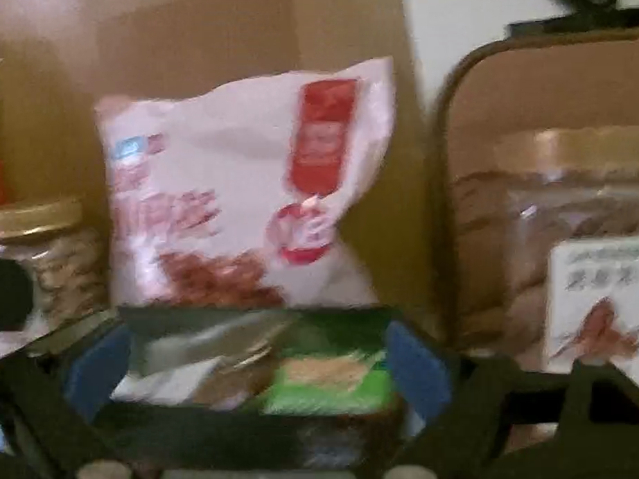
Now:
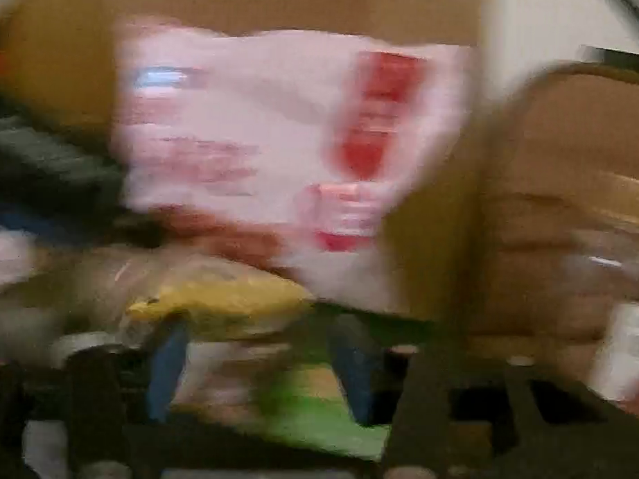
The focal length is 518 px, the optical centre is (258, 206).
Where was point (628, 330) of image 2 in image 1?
[566, 267]
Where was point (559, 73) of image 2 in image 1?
[475, 57]
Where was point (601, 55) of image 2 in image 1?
[511, 29]
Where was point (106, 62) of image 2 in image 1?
[84, 145]
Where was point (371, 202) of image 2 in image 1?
[328, 213]
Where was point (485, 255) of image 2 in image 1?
[455, 240]
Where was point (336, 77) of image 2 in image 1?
[281, 113]
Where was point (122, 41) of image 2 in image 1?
[91, 125]
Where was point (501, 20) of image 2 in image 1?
[418, 24]
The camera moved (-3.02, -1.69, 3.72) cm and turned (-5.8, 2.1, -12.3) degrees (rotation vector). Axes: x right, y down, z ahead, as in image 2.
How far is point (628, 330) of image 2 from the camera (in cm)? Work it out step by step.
In image 1: (566, 267)
Lens distortion: too large to triangulate
Depth ≈ 17.3 cm
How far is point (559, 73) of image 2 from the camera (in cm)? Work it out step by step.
In image 1: (475, 57)
Lens distortion: too large to triangulate
Depth ≈ 30.0 cm
